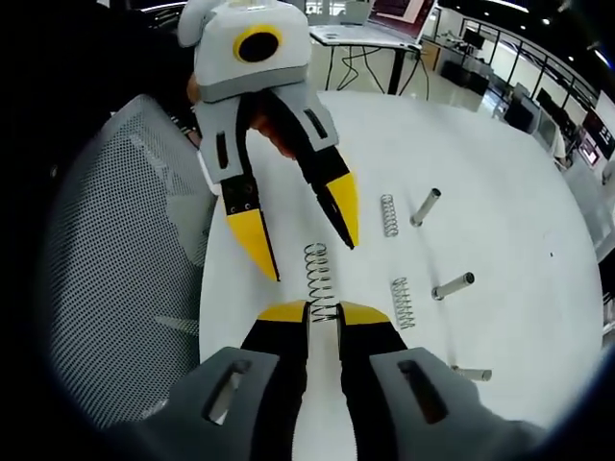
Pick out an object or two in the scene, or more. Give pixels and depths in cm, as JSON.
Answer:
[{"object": "steel spring", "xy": [318, 276], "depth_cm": 20.1}]

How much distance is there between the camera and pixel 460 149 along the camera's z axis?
350 millimetres

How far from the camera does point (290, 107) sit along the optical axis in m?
0.122

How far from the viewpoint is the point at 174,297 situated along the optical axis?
176mm

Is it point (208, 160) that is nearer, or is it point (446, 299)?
point (208, 160)

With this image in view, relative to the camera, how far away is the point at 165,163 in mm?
190

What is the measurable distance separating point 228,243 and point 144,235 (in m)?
0.100

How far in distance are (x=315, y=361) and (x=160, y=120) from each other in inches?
12.29

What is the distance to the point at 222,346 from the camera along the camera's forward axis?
152mm

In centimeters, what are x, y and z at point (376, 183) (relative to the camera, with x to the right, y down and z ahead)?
(8.7, -5.4, 27.7)

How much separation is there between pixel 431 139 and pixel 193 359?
54.9cm

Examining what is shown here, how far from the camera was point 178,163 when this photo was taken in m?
0.209

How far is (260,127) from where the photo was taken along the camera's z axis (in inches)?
6.27

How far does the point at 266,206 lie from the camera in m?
0.249

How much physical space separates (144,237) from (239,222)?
0.458 ft

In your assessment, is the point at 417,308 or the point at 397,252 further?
the point at 397,252

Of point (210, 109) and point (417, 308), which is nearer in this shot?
point (210, 109)

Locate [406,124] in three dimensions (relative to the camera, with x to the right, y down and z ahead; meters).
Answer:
(0.204, -0.217, 0.383)
